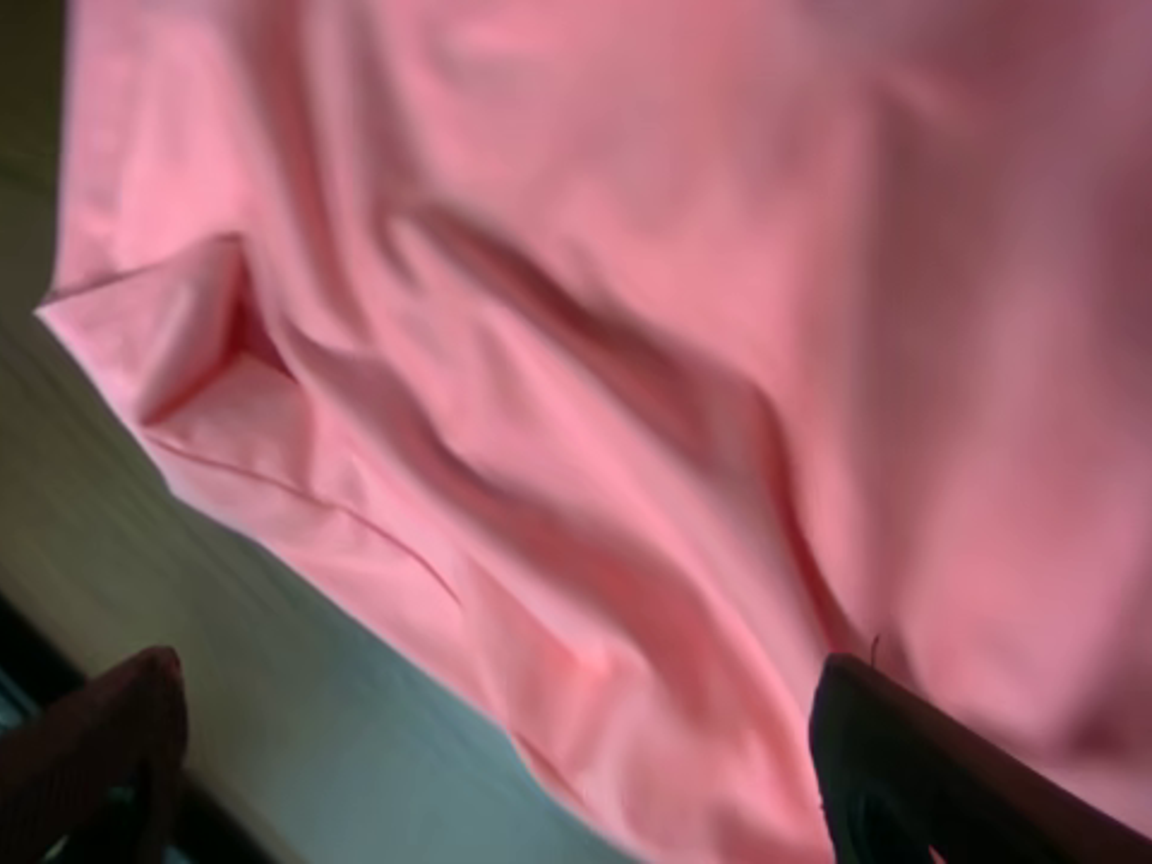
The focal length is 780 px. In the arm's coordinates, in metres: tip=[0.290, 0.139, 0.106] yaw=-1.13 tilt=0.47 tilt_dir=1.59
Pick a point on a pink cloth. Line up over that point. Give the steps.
Pink cloth: at (690, 327)
Spot straight below the gripper: (684, 480)
Error right in the picture ≈ -0.003 m
Error up in the picture ≈ 0.035 m
Picture right, in the arm's axes = (cos(yaw), sin(yaw)) = (cos(-1.13), sin(-1.13)) = (0.427, -0.904)
Picture up, in the arm's axes = (-sin(yaw), cos(yaw)) = (0.904, 0.427)
Move = error right × picture right + error up × picture up = -0.003 × (0.427, -0.904) + 0.035 × (0.904, 0.427) = (0.030, 0.018) m
New position = tip + move = (0.290, 0.139) + (0.030, 0.018) = (0.320, 0.157) m
Length of the move = √(0.030² + 0.018²) = 0.035 m
Lined up before the move (within 0.02 m)? 0.035 ≥ 0.02, so no
